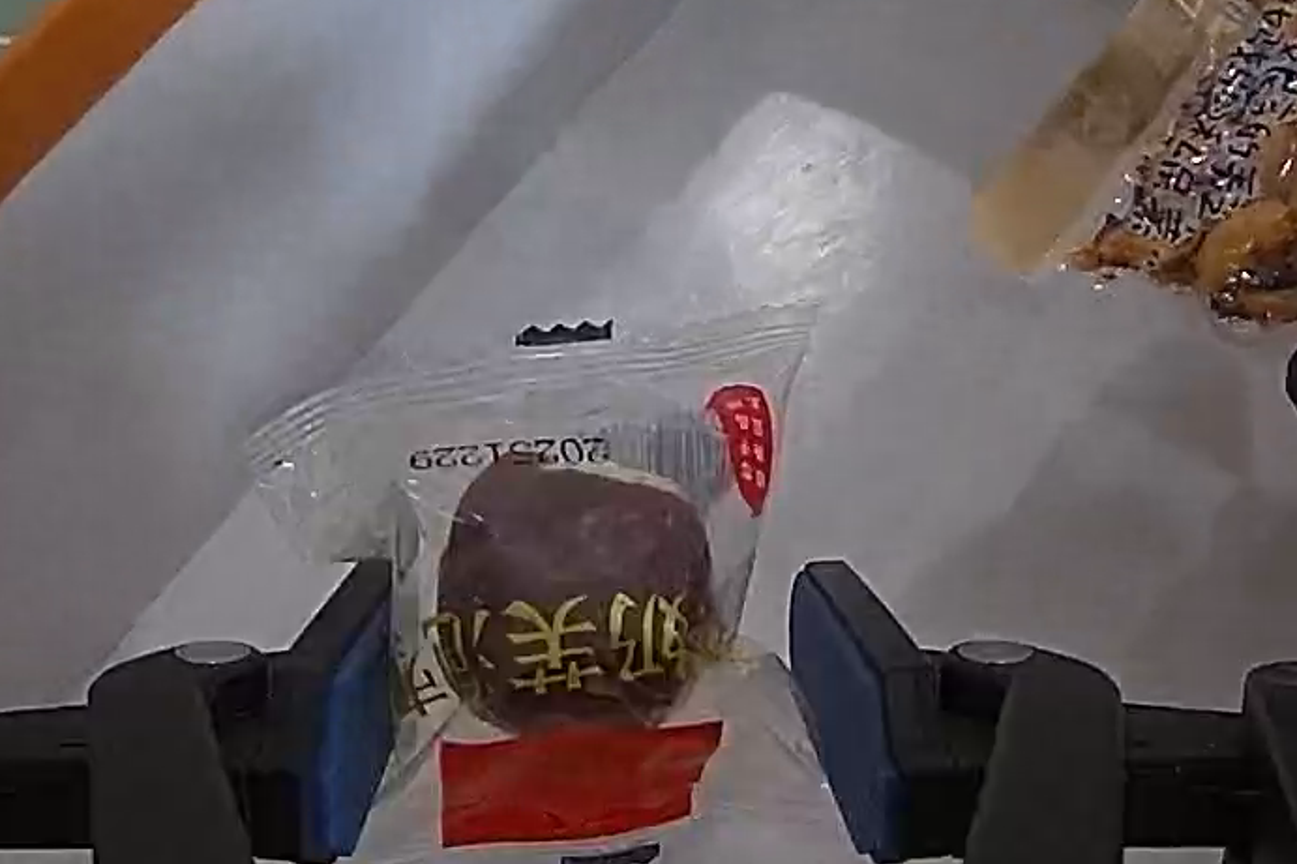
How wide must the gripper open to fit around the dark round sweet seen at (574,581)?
Around 0.025 metres.
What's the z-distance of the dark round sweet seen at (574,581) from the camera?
Around 0.126 metres.
